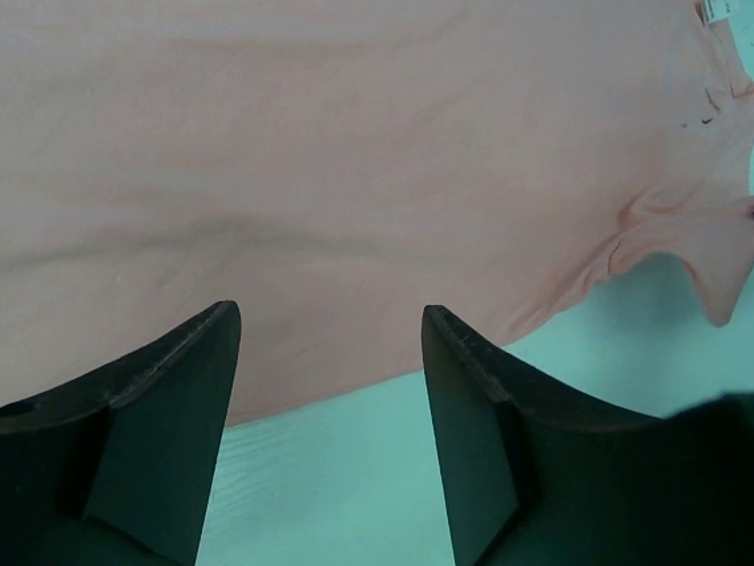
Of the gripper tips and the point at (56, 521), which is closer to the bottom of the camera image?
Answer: the point at (56, 521)
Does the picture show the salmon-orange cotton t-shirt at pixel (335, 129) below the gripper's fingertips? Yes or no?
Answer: no
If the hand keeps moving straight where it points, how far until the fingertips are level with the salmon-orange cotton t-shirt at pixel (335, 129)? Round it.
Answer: 17 centimeters
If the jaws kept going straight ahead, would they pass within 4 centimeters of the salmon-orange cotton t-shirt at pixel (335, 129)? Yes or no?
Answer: no
